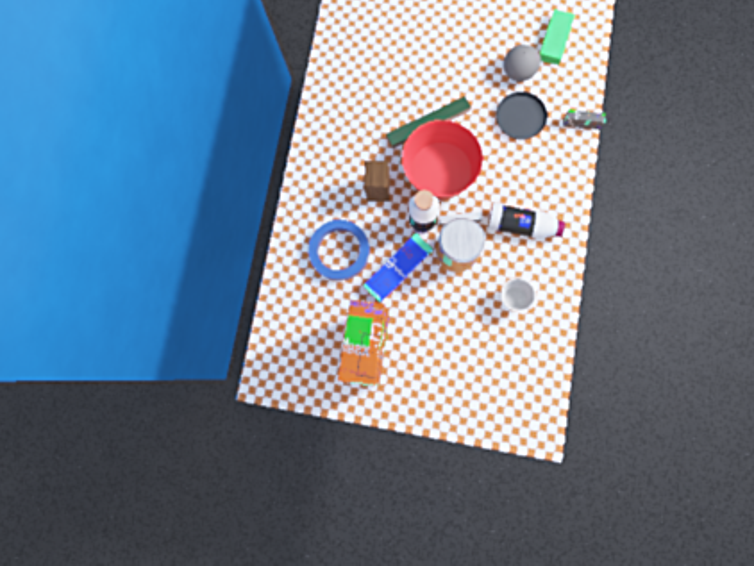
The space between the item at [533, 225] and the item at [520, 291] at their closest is 8 centimeters.
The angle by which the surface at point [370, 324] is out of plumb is 89 degrees.
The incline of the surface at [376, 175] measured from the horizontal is 0 degrees.
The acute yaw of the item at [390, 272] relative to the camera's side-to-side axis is 45 degrees.
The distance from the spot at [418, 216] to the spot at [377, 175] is 10 centimeters.
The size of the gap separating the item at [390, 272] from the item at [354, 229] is 2 centimeters.
